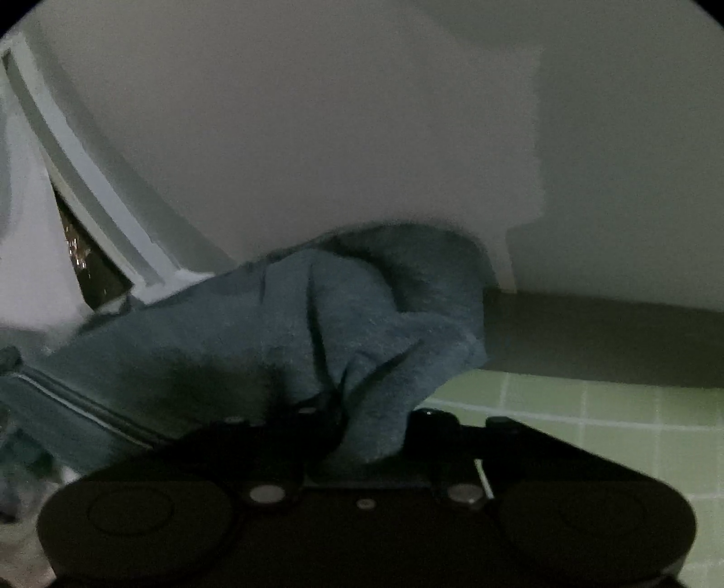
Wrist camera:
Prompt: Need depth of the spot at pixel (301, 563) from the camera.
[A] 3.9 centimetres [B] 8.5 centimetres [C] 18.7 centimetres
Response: A

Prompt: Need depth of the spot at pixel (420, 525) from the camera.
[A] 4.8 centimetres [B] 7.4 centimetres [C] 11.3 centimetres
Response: A

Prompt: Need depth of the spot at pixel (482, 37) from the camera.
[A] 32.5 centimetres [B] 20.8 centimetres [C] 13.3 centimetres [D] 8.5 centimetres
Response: D

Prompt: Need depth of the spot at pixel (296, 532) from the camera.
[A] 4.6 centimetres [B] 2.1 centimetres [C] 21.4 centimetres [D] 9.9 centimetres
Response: A

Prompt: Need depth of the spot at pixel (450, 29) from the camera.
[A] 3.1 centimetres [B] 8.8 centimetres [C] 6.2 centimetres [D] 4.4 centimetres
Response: B

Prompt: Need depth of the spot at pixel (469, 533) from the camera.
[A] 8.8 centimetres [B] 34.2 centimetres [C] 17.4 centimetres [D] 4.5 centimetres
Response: D

